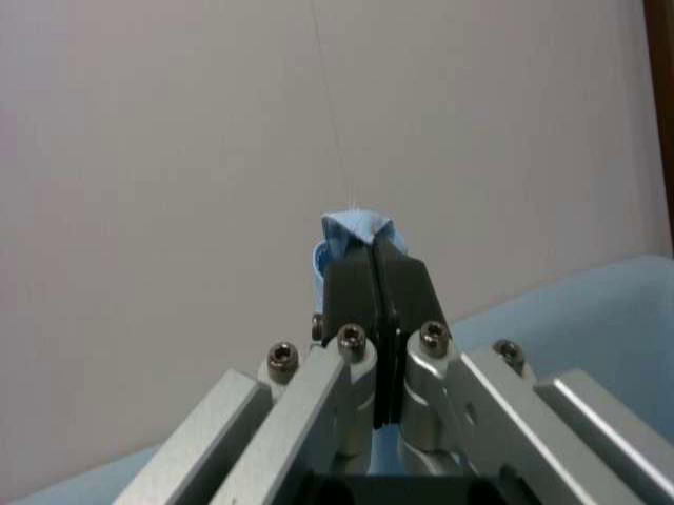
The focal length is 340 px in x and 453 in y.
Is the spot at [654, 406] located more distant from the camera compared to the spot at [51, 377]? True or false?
true
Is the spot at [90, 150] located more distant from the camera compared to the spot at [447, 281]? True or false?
false
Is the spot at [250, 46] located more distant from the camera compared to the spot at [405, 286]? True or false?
true
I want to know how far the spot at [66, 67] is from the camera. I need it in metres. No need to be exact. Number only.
0.59
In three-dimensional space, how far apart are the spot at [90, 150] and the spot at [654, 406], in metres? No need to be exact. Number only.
1.13
